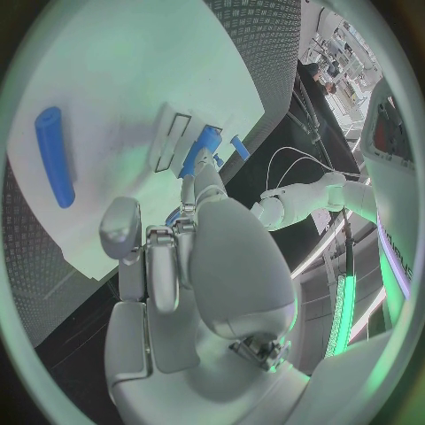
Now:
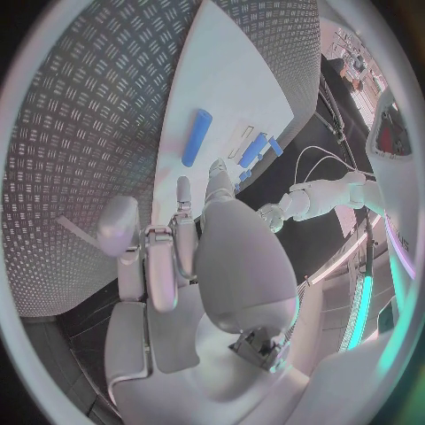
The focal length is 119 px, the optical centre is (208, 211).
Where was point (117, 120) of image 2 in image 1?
moved
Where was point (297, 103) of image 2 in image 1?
[268, 97]
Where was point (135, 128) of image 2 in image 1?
moved
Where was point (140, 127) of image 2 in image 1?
moved
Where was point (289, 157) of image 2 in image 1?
[260, 160]
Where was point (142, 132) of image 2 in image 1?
moved
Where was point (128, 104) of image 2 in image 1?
moved
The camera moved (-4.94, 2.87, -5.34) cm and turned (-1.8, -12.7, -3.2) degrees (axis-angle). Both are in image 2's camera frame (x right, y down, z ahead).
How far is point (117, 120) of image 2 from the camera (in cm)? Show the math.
In image 1: it moved, so can't triangulate
Depth by eye ≈ 6.2 cm
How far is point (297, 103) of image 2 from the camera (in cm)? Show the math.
In image 1: (268, 97)
Lens distortion: too large to triangulate
Depth by eye ≈ 20.4 cm
